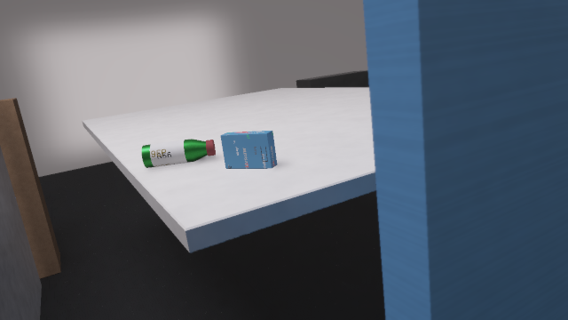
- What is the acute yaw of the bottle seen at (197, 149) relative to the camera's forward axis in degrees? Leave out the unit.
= 87
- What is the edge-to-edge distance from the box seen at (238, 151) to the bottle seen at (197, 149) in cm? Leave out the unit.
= 6.8
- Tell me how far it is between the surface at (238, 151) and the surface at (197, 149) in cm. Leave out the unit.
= 12.0
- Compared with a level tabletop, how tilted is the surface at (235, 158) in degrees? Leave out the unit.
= 90
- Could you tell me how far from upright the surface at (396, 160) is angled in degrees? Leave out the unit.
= 0
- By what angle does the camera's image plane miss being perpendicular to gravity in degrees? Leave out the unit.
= 76
